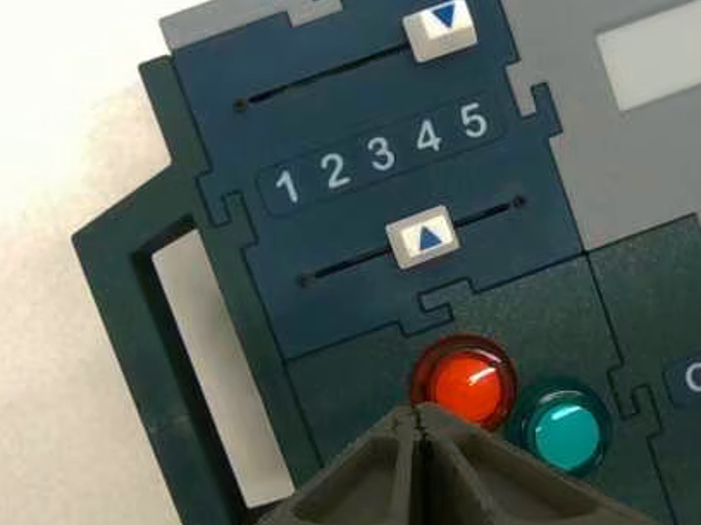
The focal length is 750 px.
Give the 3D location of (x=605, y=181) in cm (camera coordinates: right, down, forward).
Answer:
(7.8, -2.4, 22.7)

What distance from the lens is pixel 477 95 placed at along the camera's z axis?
0.224m

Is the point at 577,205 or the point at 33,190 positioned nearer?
the point at 577,205

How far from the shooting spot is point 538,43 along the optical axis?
22.5 cm

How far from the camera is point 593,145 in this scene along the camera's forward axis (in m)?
0.226

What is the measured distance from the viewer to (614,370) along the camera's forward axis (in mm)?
228

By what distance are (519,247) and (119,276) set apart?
0.392 feet

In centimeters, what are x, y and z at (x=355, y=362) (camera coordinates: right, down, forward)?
(0.2, 3.0, 22.4)

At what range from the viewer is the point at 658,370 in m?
0.228

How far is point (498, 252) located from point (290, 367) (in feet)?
0.236

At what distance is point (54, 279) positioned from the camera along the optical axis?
1.066 feet

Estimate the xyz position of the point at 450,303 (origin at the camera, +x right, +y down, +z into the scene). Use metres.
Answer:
(0.030, 0.013, 0.225)

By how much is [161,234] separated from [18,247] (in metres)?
0.135

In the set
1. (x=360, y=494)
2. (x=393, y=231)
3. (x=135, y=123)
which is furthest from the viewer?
(x=135, y=123)

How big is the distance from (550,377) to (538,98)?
8.5 centimetres

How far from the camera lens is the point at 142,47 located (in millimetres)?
324

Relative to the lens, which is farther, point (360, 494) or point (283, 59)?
point (283, 59)

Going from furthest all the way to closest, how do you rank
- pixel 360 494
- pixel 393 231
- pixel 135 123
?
pixel 135 123, pixel 393 231, pixel 360 494

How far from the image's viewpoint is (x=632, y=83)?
0.744 feet

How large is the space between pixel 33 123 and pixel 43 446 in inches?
5.53

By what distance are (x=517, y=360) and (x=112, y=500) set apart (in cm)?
19.9

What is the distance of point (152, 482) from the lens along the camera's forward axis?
0.326m

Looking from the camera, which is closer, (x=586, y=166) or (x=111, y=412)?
(x=586, y=166)
